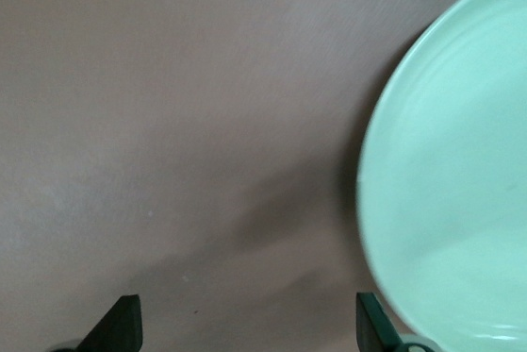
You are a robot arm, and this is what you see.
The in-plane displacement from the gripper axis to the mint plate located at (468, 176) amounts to 0.110 m right and 0.053 m up.
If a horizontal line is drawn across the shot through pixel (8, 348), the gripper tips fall above it.
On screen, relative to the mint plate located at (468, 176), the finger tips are lower.
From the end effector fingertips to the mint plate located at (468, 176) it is 0.124 m.
